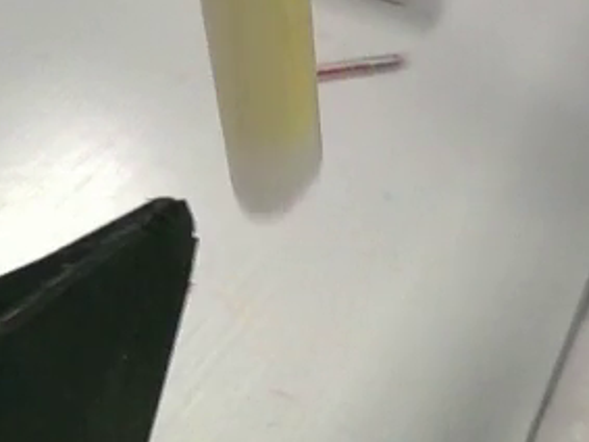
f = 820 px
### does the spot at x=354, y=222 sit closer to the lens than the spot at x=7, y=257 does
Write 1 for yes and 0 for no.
0

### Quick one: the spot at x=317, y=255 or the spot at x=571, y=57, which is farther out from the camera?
spot at x=571, y=57

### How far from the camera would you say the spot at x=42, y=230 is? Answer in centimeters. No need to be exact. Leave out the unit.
43

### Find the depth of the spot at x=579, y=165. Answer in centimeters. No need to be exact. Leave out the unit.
56

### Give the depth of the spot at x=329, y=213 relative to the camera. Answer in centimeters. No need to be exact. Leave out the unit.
48

